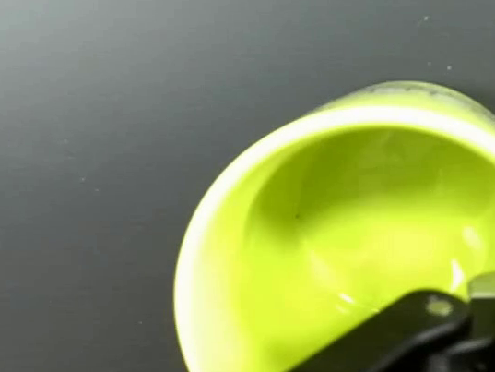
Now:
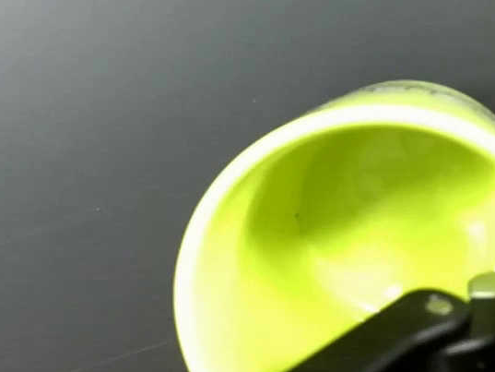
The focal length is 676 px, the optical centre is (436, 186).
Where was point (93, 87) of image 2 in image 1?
out of view
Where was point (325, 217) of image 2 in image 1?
moved
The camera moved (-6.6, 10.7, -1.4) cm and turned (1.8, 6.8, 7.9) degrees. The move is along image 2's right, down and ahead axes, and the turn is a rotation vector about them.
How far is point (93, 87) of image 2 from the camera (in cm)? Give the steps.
Match in image 1: out of view, so can't triangulate
Estimated depth: about 24.7 cm
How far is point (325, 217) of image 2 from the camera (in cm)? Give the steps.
Match in image 1: it moved, so can't triangulate
Estimated depth: about 21.6 cm
